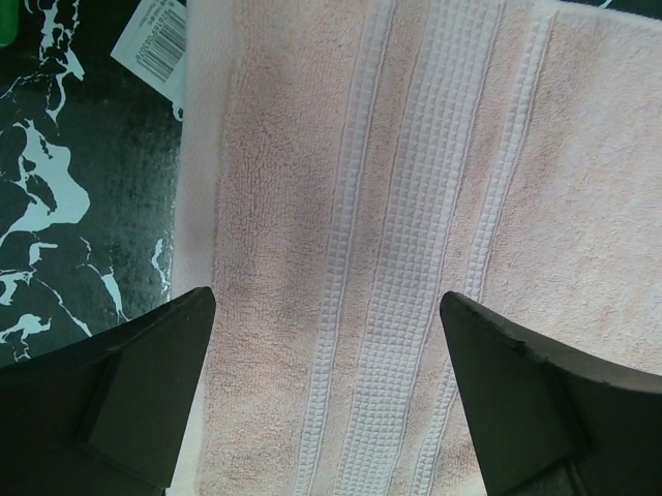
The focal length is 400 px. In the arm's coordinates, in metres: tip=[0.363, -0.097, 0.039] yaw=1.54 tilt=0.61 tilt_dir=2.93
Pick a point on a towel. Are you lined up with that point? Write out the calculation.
Towel: at (389, 154)
Where the gripper would land, going straight down: (319, 278)
Error right in the picture ≈ 0.028 m
Error up in the picture ≈ 0.053 m
Picture right, in the arm's axes = (cos(yaw), sin(yaw)) = (cos(1.54), sin(1.54)) = (0.031, 1.000)
Picture up, in the arm's axes = (-sin(yaw), cos(yaw)) = (-1.000, 0.031)
Move = error right × picture right + error up × picture up = 0.028 × (0.031, 1.000) + 0.053 × (-1.000, 0.031) = (-0.052, 0.030) m
Goal = tip + move = (0.363, -0.097) + (-0.052, 0.030) = (0.311, -0.067) m
Distance to move = √((-0.052)² + 0.030²) = 0.060 m
Lined up (within 0.02 m)? 0.060 ≥ 0.02, so no
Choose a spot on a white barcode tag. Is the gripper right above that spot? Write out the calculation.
White barcode tag: at (150, 47)
Where the gripper would land, going straight down: (319, 278)
Error right in the picture ≈ -0.062 m
Error up in the picture ≈ 0.090 m
Picture right, in the arm's axes = (cos(yaw), sin(yaw)) = (cos(1.54), sin(1.54)) = (0.031, 1.000)
Picture up, in the arm's axes = (-sin(yaw), cos(yaw)) = (-1.000, 0.031)
Move = error right × picture right + error up × picture up = -0.062 × (0.031, 1.000) + 0.090 × (-1.000, 0.031) = (-0.092, -0.059) m
Goal = tip + move = (0.363, -0.097) + (-0.092, -0.059) = (0.271, -0.156) m
Distance to move = √((-0.092)² + (-0.059)²) = 0.109 m
Lined up (within 0.02 m)? 0.109 ≥ 0.02, so no
